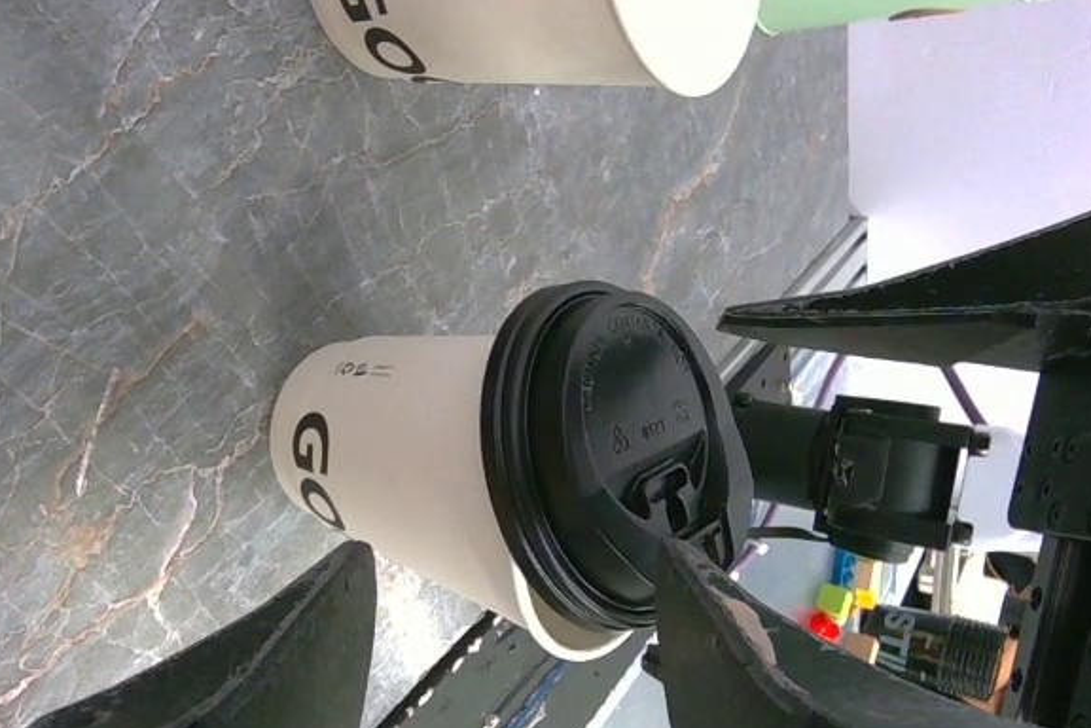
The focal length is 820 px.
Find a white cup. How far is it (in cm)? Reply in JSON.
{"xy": [667, 42], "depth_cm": 19.6}
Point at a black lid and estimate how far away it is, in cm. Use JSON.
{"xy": [612, 450], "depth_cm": 19.3}
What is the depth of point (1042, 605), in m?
0.186
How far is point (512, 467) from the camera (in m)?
0.181
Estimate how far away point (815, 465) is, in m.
0.478
